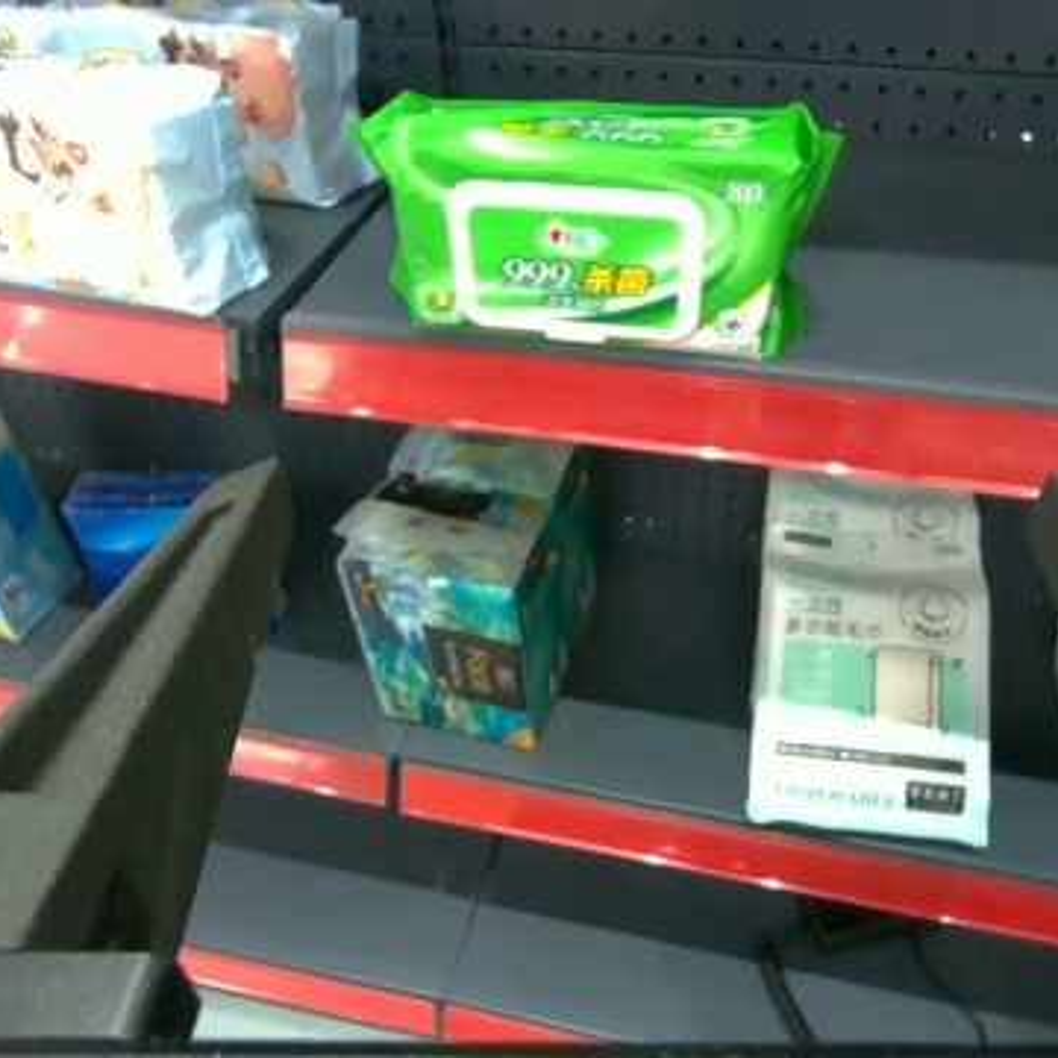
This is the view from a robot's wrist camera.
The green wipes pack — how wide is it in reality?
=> approx. 10.5 cm
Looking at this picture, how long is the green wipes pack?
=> approx. 18.1 cm
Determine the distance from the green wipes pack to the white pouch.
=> approx. 41.6 cm
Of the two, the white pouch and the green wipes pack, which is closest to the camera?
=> the green wipes pack
